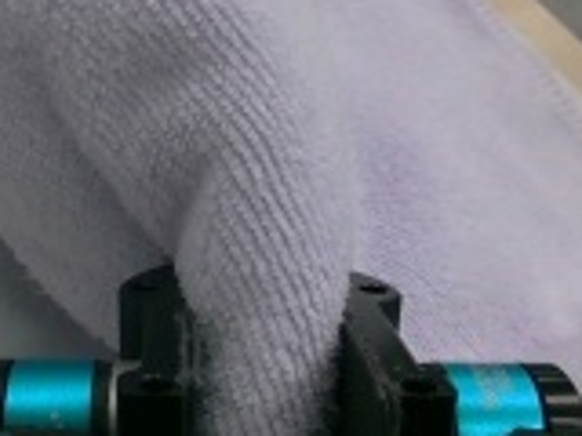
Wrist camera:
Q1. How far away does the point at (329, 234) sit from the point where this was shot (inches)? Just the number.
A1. 3.4

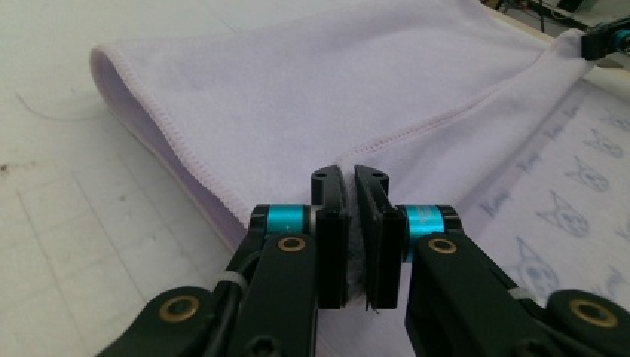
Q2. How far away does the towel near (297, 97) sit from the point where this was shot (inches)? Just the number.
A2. 7.7

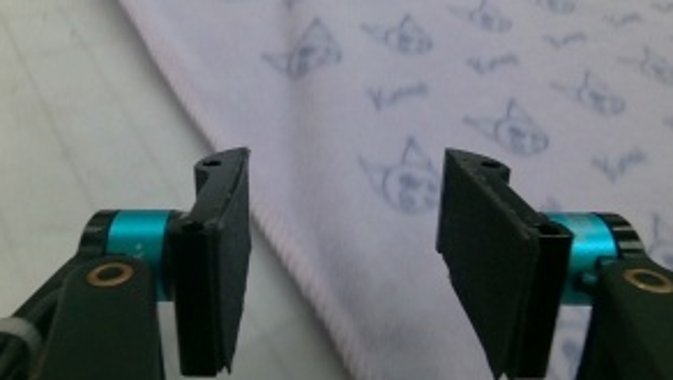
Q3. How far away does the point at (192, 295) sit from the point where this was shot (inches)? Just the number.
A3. 2.8

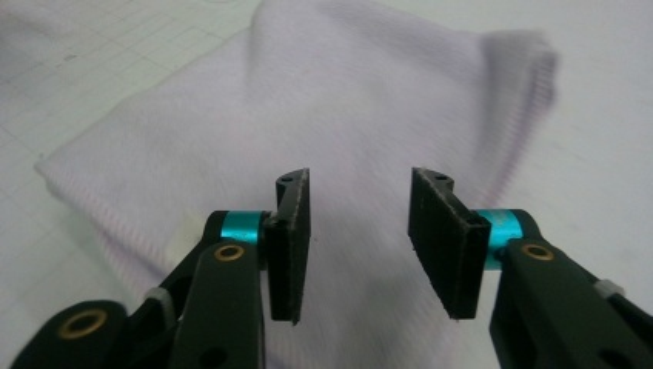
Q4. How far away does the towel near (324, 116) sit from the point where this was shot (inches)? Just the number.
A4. 8.1

